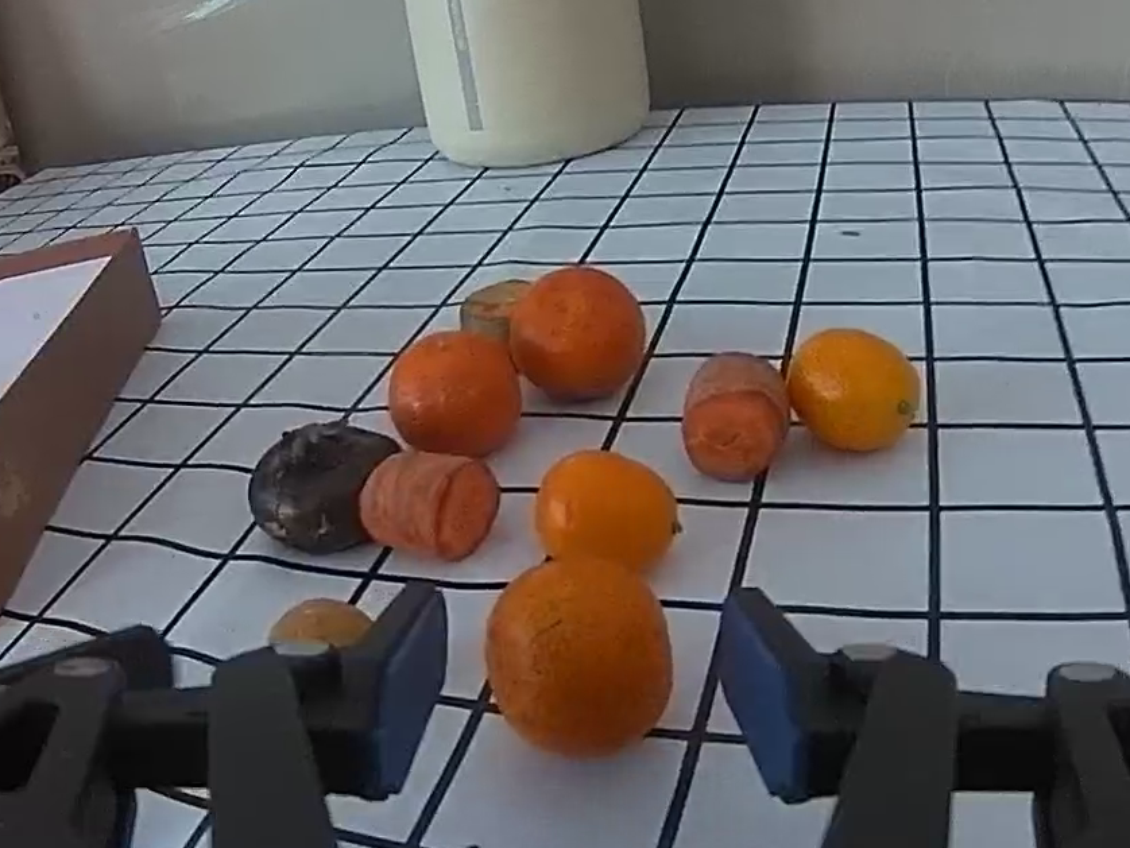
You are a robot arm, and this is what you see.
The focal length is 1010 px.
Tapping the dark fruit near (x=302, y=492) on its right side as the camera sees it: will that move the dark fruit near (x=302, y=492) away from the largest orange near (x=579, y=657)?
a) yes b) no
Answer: a)
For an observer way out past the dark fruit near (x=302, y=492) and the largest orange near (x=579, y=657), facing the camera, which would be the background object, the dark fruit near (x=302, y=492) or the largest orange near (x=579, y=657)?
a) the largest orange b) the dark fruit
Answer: a)
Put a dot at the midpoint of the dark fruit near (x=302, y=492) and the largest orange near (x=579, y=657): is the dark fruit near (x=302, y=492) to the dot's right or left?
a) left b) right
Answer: a)
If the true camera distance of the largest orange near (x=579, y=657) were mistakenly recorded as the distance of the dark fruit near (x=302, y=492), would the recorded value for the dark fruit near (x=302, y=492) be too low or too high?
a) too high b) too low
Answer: b)
